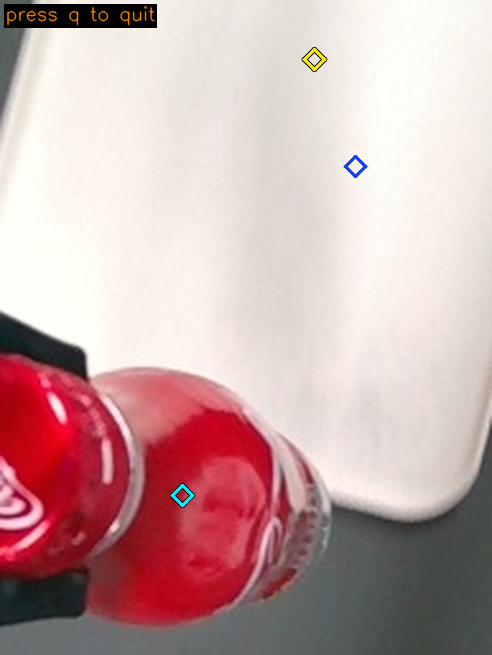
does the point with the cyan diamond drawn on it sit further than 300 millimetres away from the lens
no
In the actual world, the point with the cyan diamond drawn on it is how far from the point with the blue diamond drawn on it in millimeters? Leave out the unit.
362
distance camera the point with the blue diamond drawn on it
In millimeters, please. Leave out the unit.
502
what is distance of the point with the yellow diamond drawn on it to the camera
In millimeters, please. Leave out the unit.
515
